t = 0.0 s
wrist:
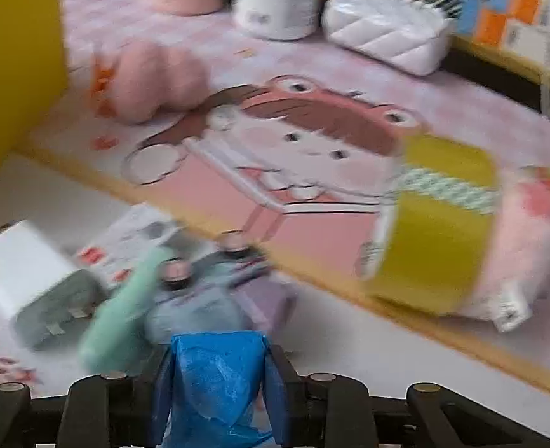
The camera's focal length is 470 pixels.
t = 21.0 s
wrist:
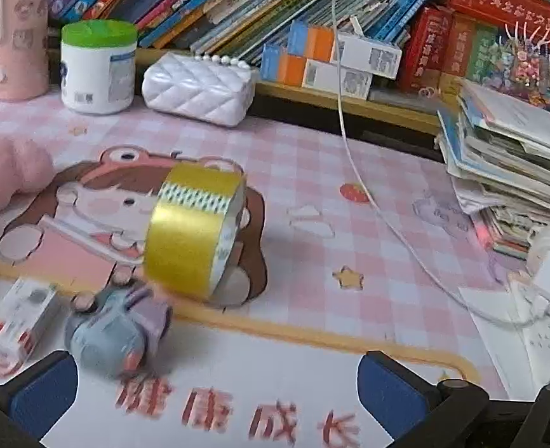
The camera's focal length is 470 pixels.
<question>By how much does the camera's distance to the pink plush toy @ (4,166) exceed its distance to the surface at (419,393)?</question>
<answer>24.0 centimetres</answer>
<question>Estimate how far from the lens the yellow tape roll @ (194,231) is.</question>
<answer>26.9 centimetres</answer>
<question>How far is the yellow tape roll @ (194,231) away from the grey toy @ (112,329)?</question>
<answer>7.3 centimetres</answer>
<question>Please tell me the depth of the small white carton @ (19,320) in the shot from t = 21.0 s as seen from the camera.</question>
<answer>24.8 centimetres</answer>
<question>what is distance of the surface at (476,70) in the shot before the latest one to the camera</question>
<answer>49.3 centimetres</answer>
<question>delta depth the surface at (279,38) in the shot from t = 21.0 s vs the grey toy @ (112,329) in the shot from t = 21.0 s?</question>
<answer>38.9 centimetres</answer>
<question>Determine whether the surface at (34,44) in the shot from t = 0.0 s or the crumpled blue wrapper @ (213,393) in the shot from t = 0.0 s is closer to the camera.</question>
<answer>the crumpled blue wrapper @ (213,393) in the shot from t = 0.0 s</answer>
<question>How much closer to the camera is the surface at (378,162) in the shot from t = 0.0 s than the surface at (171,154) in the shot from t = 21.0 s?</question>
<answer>14.0 centimetres</answer>
